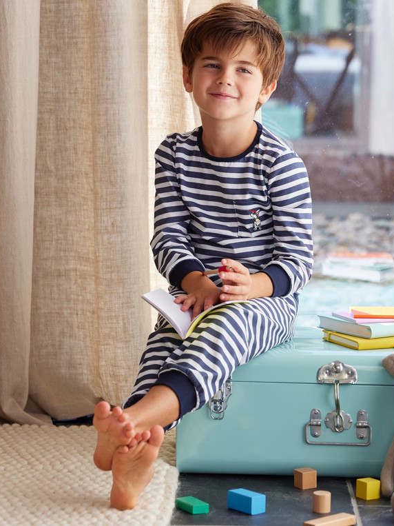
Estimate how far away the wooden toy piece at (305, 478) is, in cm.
274.0
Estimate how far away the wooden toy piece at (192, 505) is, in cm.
263.8
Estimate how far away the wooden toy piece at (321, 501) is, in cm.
263.3
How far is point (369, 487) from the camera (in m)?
2.69
